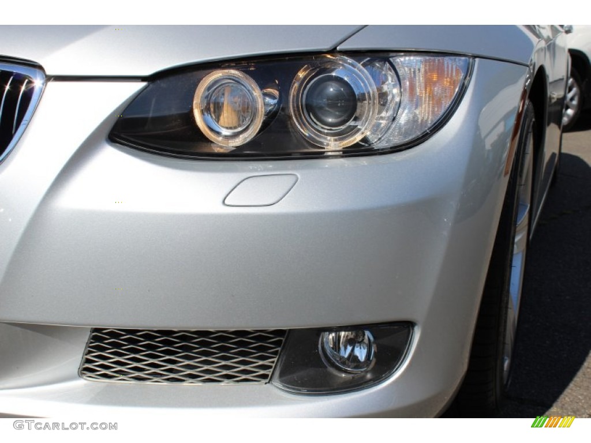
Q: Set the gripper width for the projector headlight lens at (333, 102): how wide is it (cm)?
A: 13.1 cm
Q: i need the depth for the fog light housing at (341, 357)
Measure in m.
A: 1.563 m
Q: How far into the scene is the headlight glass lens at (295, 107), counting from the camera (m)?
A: 1.530 m
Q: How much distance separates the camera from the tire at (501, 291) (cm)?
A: 171.4 cm
